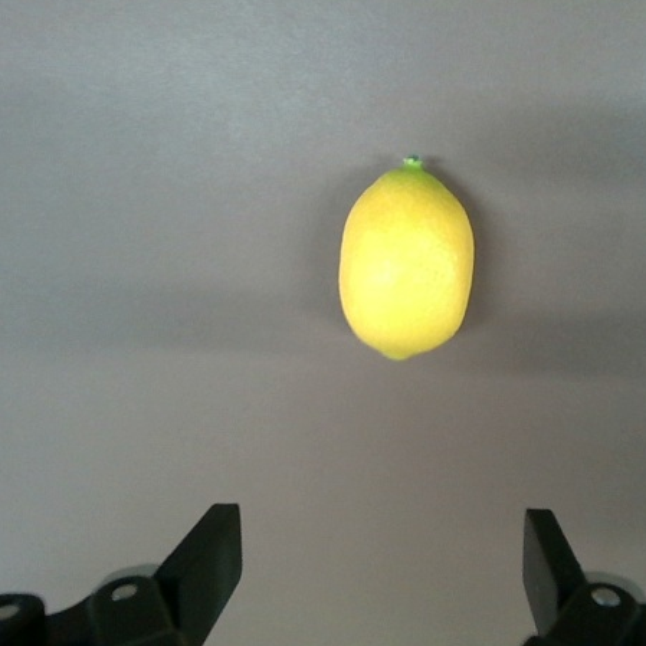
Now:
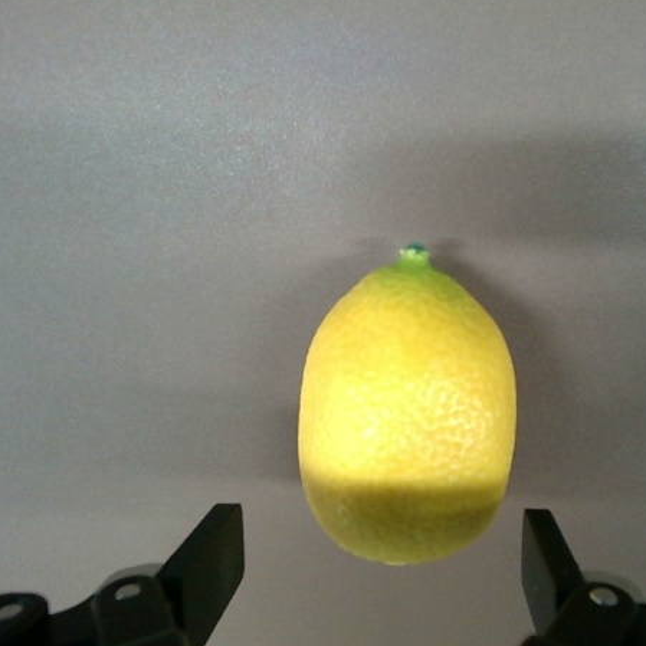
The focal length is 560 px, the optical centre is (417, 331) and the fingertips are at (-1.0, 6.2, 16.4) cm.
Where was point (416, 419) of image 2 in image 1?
[413, 255]
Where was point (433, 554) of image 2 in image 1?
[421, 344]
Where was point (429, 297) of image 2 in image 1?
[421, 186]
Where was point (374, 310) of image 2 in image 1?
[388, 192]
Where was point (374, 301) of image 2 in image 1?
[388, 188]
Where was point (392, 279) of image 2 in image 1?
[398, 176]
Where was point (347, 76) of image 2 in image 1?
[371, 44]
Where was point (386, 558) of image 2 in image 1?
[393, 350]
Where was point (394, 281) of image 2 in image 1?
[400, 176]
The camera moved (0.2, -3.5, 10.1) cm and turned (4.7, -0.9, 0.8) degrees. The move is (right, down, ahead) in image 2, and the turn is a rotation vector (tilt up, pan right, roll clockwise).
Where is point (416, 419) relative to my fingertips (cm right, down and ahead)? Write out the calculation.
In image 1: (413, 255)
Lens distortion: small
With the camera's turn undone = (413, 255) rotated by (-4.7, 0.9, -0.8) degrees = (421, 301)
Disparity in y = 301 - 419 = -118 px
Pixels from centre = 301 - 331 = -30 px
Depth = (focal length * move down - pixels from centre * move ahead) / disparity = (560 * (-3.5) - (-30) * 10.1) / (-118) = (-1960 - (-303)) / (-118) = -1657 / (-118) = 14.0 cm
Right of the camera = (x - centre x) * depth / focal length = (416 - 417) * 14.0 / 560 = 0.0 cm
Down from the camera = (y - centre y) * depth / focal length = (419 - 331) * 14.0 / 560 = 2.2 cm
From the fingertips = (right, down, depth) - fingertips = (0.0, 2.2, 14.0) - (-1.0, 6.2, 16.4) = (1.0, -4.0, -2.4) cm
Between the fingers? no
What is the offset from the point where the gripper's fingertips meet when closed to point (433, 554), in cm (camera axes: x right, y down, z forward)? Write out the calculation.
In image 1: (421, 344)
Lens distortion: small
With the camera's turn undone = (421, 344) rotated by (-4.7, 0.9, -0.8) degrees = (430, 390)
Disparity in y = 390 - 554 = -164 px
Pixels from centre = 390 - 331 = 59 px
Depth = (focal length * move down - pixels from centre * move ahead) / disparity = (560 * (-3.5) - 59 * 10.1) / (-164) = (-1960 - 595.9) / (-164) = -2555.9 / (-164) = 15.6 cm
Right of the camera = (x - centre x) * depth / focal length = (433 - 417) * 15.6 / 560 = 0.4 cm
Down from the camera = (y - centre y) * depth / focal length = (554 - 331) * 15.6 / 560 = 6.2 cm
From the fingertips = (right, down, depth) - fingertips = (0.4, 6.2, 15.6) - (-1.0, 6.2, 16.4) = (1.4, 0.0, -0.8) cm
Between the fingers? yes
